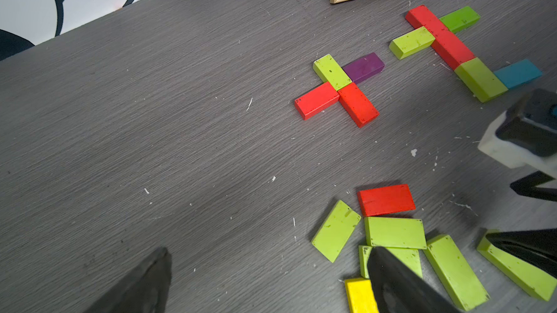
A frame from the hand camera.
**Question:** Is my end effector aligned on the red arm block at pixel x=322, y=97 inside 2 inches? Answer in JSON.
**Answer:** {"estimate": false}

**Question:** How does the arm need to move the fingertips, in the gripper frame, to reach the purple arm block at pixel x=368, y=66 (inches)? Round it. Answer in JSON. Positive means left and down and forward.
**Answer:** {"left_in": -6, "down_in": -2, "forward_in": 11}

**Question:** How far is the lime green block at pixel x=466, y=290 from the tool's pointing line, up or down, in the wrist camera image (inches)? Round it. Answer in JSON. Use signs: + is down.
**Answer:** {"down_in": 5}

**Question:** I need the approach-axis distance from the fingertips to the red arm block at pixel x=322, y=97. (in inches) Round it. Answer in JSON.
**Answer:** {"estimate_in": 9}

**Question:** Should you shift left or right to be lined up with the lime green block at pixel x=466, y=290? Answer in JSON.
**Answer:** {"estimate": "right"}

